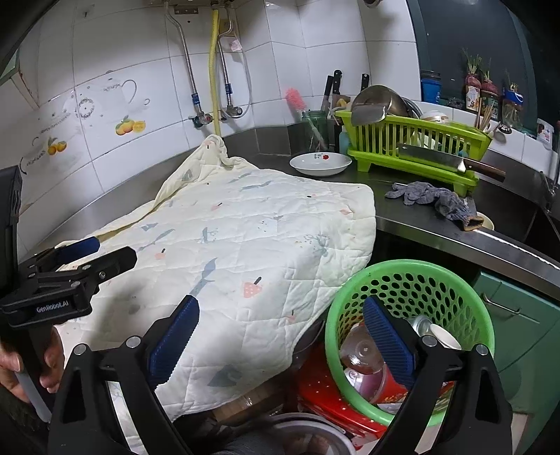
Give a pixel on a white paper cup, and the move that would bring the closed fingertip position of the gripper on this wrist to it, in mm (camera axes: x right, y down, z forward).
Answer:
(442,335), offset (252, 115, 107)

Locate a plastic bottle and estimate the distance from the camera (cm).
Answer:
[364, 353], 23.1 cm

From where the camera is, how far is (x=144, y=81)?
42.8 cm

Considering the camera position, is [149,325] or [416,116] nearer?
[149,325]

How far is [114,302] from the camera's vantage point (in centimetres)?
27.5

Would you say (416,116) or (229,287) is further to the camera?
(416,116)

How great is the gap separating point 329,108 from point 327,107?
12 mm

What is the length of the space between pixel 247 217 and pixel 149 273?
0.220 meters

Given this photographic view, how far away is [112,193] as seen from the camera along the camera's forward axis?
1.561ft

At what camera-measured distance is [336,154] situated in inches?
25.74

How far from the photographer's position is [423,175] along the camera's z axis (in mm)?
465

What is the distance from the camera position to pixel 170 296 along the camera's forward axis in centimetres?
28.0

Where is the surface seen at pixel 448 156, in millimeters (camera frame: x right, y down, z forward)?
(401, -193, 367)

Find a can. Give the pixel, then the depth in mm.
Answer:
[418,321], 294 mm

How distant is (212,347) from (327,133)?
0.796 metres

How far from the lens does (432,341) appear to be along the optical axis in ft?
0.210

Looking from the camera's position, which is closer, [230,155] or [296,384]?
[296,384]

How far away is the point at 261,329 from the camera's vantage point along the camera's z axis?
0.271 metres

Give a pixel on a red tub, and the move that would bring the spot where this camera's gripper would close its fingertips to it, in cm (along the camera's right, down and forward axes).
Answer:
(321, 388), offset (9.3, 29.7, 25.7)

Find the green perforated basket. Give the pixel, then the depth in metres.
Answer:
(403, 265), 0.321 metres

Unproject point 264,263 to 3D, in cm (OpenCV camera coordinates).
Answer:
(-2.2, 3.8, 31.6)

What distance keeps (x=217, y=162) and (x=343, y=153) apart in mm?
432
